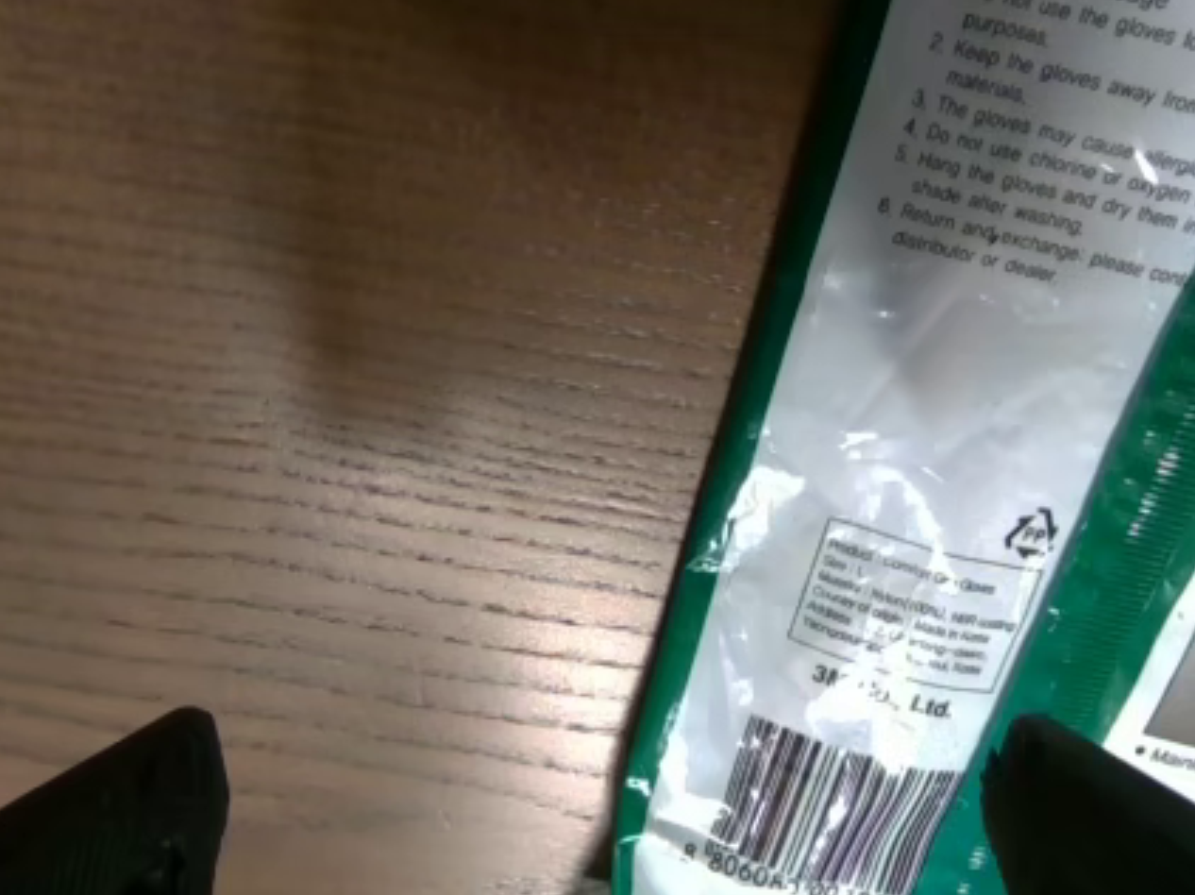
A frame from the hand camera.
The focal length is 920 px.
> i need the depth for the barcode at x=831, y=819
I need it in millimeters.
Looks like 158 mm.
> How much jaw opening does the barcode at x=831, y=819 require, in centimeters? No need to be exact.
Approximately 4 cm.
